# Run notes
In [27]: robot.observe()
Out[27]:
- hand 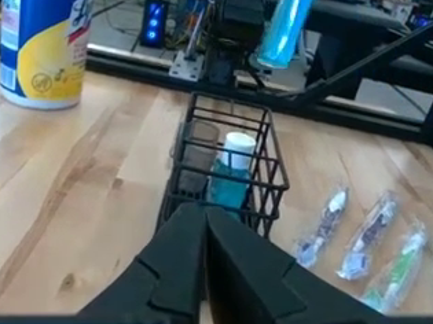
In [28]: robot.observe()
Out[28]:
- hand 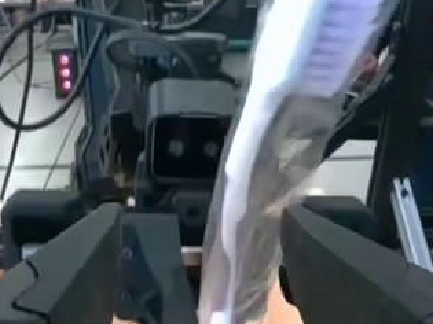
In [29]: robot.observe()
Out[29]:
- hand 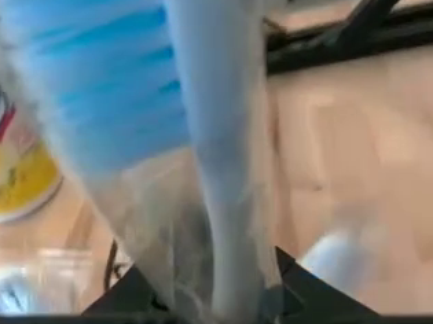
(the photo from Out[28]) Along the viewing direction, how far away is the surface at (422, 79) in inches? 21.4 in
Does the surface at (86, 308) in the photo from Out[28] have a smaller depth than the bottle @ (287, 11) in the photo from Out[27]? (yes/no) yes
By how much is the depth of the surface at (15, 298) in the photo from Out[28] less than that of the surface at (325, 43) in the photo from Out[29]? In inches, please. 22.1 in
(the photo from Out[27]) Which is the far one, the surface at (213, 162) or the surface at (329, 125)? the surface at (329, 125)
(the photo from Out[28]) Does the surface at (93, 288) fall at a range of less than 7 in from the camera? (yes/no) yes
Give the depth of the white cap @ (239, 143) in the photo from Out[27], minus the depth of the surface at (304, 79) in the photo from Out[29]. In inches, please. -8.9 in
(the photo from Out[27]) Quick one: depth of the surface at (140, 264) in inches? 2.9 in
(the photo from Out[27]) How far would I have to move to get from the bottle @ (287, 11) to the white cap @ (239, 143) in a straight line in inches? 4.5 in
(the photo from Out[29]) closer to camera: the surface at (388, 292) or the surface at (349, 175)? the surface at (388, 292)
